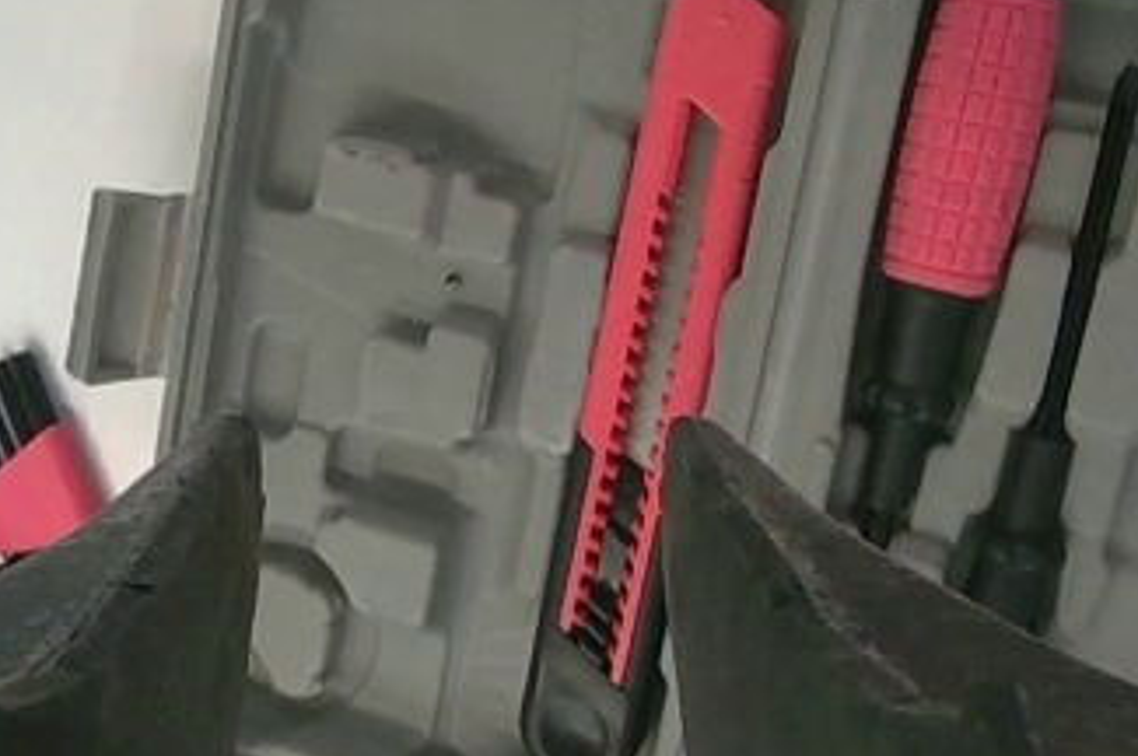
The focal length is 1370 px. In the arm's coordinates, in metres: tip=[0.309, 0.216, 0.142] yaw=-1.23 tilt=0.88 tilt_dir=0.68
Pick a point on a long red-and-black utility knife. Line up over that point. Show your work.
Long red-and-black utility knife: at (681, 246)
Where the gripper would land: (690, 333)
Gap right in the picture ≈ -0.004 m
Gap up in the picture ≈ 0.016 m
Picture right, in the arm's axes = (cos(yaw), sin(yaw)) = (cos(-1.23), sin(-1.23)) = (0.334, -0.942)
Picture up, in the arm's axes = (-sin(yaw), cos(yaw)) = (0.942, 0.334)
Move = gap right × picture right + gap up × picture up = -0.004 × (0.334, -0.942) + 0.016 × (0.942, 0.334) = (0.014, 0.009) m
New position = tip + move = (0.309, 0.216) + (0.014, 0.009) = (0.323, 0.225) m
Length of the move = √(0.014² + 0.009²) = 0.017 m
Already lined up (within 0.02 m)? 0.017 < 0.02, so yes
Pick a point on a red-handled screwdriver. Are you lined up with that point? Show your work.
Red-handled screwdriver: at (975, 124)
Where the gripper would land: (690, 333)
Gap right in the picture ≈ 0.050 m
Gap up in the picture ≈ 0.039 m
Picture right, in the arm's axes = (cos(yaw), sin(yaw)) = (cos(-1.23), sin(-1.23)) = (0.334, -0.942)
Picture up, in the arm's axes = (-sin(yaw), cos(yaw)) = (0.942, 0.334)
Move = gap right × picture right + gap up × picture up = 0.050 × (0.334, -0.942) + 0.039 × (0.942, 0.334) = (0.053, -0.034) m
New position = tip + move = (0.309, 0.216) + (0.053, -0.034) = (0.362, 0.182) m
Length of the move = √(0.053² + (-0.034)²) = 0.063 m
Lined up (within 0.02 m)? 0.063 ≥ 0.02, so no
